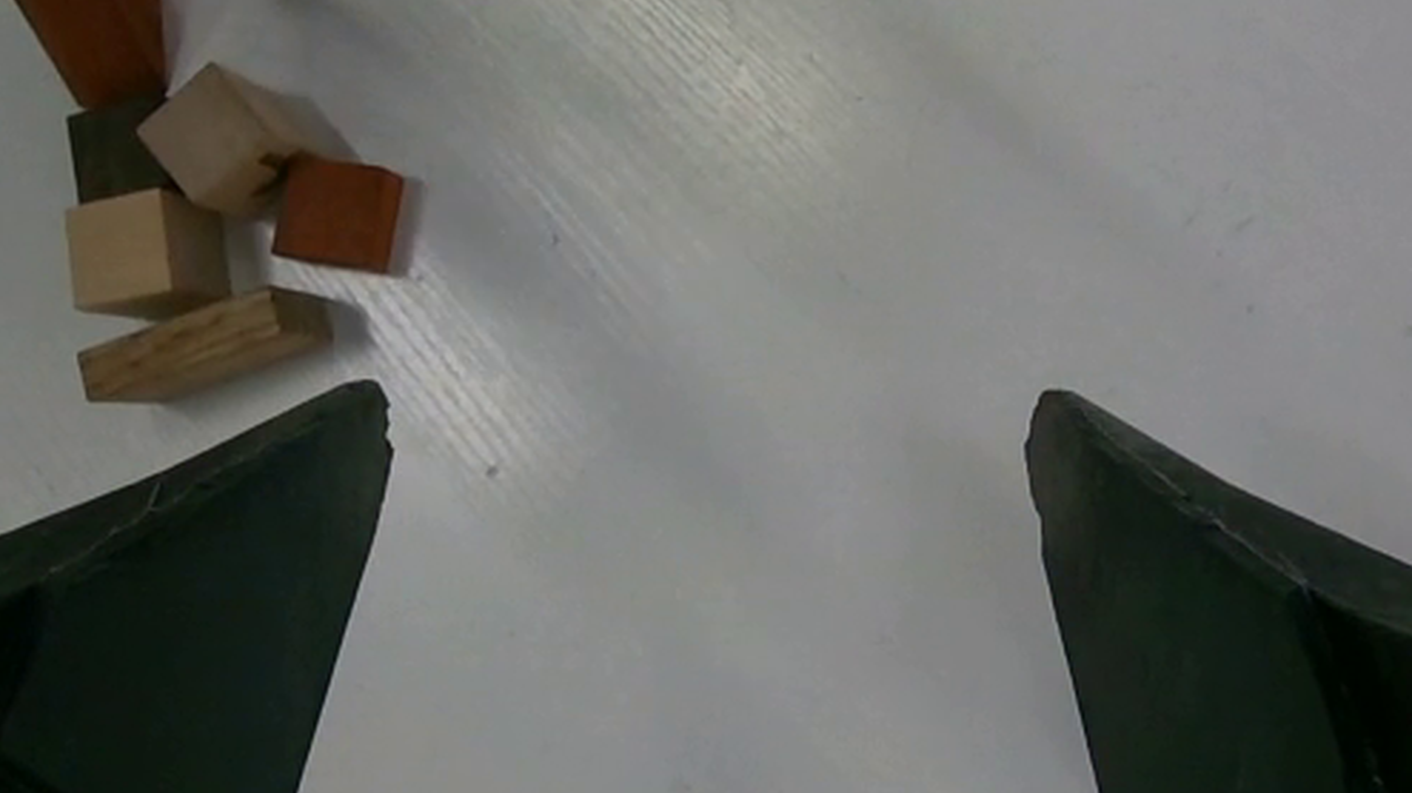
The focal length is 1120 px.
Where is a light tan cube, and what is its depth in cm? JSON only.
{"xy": [223, 135], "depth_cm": 30.8}
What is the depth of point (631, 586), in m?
0.308
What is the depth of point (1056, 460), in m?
0.137
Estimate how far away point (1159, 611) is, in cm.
10.2
